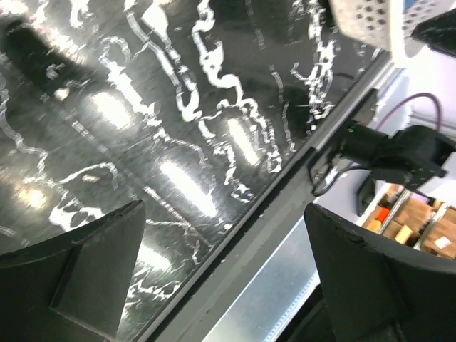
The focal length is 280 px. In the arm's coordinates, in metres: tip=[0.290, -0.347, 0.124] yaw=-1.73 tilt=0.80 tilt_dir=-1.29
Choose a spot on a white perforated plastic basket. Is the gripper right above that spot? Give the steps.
White perforated plastic basket: pixel (383, 24)
Where the gripper would land: (130, 142)
Gap right in the picture ≈ 0.232 m
Gap up in the picture ≈ 0.081 m
Picture right, in the arm's axes = (cos(yaw), sin(yaw)) = (cos(-1.73), sin(-1.73)) = (-0.159, -0.987)
Picture up, in the arm's axes = (-sin(yaw), cos(yaw)) = (0.987, -0.159)
Move = gap right × picture right + gap up × picture up = 0.232 × (-0.159, -0.987) + 0.081 × (0.987, -0.159) = (0.043, -0.242) m
New position = tip + move = (0.290, -0.347) + (0.043, -0.242) = (0.333, -0.589) m
Distance to move = √(0.043² + (-0.242)²) = 0.246 m
Lined up (within 0.02 m)? 0.246 ≥ 0.02, so no
